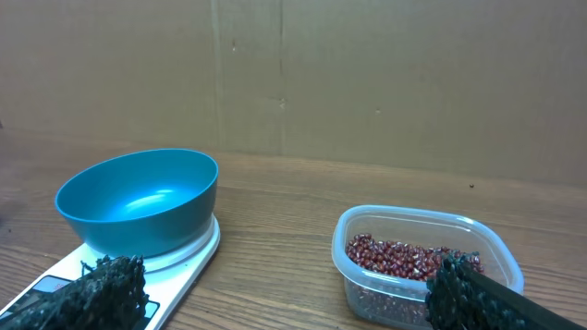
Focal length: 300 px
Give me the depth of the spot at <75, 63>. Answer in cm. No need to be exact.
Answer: Roughly 69 cm.
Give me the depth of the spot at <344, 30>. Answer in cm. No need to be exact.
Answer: Roughly 54 cm.
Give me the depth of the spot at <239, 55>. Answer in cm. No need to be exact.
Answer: Roughly 60 cm.
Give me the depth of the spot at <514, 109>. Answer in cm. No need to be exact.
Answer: Roughly 52 cm.
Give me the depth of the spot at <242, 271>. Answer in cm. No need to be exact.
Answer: Roughly 35 cm.
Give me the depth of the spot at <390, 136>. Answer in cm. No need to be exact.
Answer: Roughly 59 cm.
